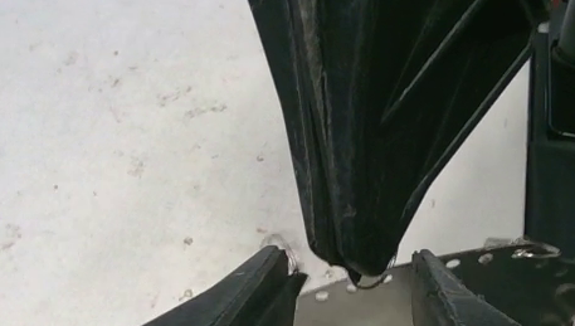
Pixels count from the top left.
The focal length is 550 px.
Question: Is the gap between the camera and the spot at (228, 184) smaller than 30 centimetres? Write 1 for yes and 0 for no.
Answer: 0

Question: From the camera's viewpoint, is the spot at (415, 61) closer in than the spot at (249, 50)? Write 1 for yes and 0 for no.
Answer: 1

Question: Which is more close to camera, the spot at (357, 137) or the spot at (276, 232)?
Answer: The spot at (357, 137).

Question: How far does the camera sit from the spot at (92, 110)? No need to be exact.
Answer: 43 centimetres.

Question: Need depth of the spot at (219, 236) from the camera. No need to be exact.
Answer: 33 centimetres.

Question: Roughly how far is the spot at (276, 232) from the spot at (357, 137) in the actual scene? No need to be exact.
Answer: 22 centimetres.

